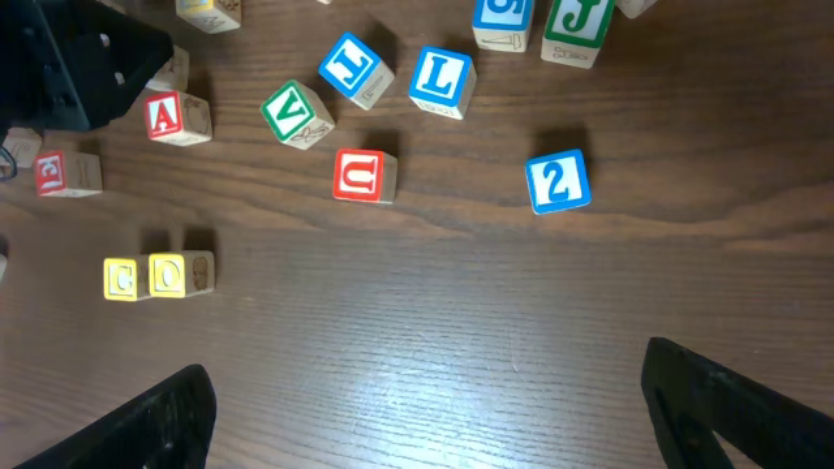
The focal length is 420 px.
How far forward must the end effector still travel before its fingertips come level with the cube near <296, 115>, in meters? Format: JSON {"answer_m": 0.195}
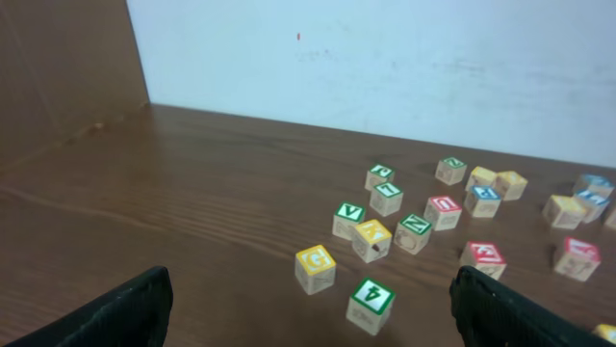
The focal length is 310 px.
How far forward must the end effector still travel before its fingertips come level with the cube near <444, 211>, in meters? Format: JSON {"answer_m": 0.245}
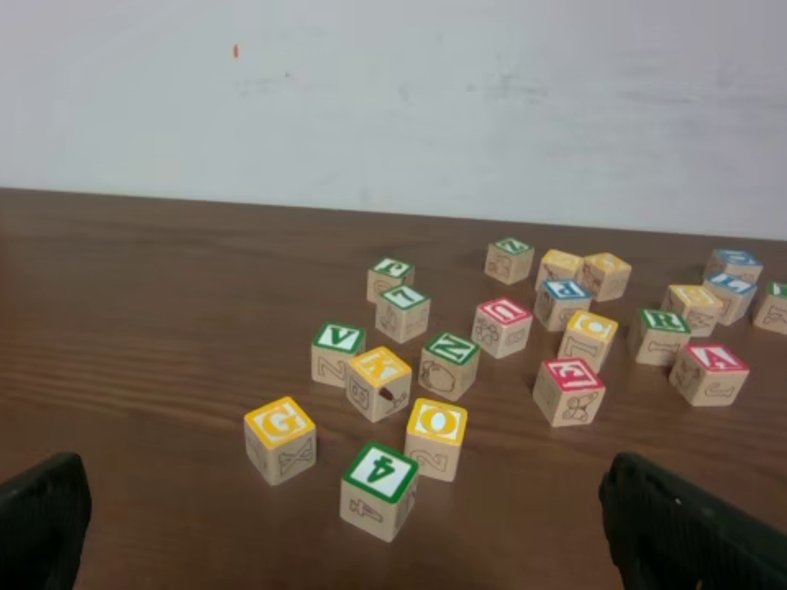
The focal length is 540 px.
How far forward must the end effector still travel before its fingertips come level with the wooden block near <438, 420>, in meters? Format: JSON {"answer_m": 0.163}
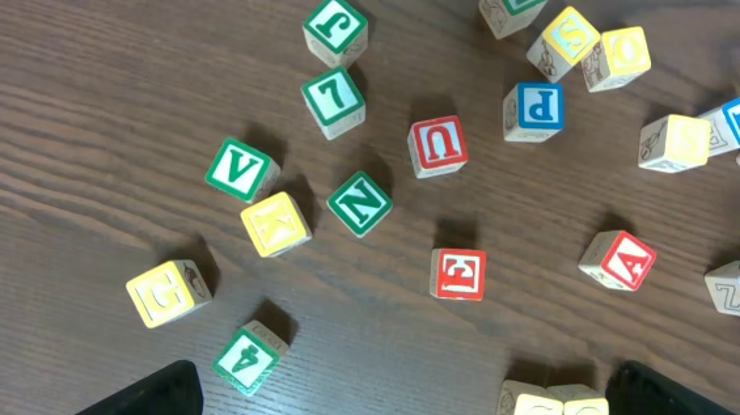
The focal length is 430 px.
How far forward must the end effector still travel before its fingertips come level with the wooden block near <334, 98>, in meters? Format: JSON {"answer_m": 0.197}
